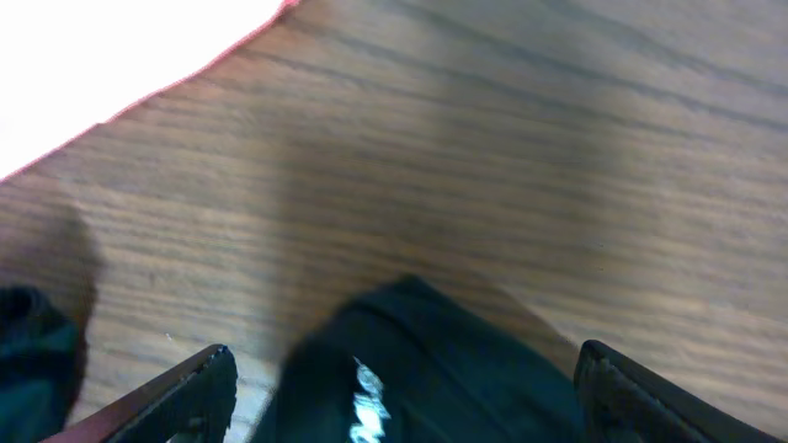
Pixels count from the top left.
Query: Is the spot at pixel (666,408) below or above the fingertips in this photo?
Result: Below.
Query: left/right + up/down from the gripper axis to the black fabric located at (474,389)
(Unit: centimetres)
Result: right 2.6; down 3.5
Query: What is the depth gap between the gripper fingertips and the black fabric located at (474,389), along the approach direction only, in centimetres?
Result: 2.3
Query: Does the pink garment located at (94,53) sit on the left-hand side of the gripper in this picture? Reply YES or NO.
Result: YES.
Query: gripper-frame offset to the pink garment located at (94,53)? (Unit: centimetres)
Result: left 10.0; up 6.5; forward 7.2
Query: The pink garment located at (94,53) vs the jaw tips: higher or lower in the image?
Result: Higher.
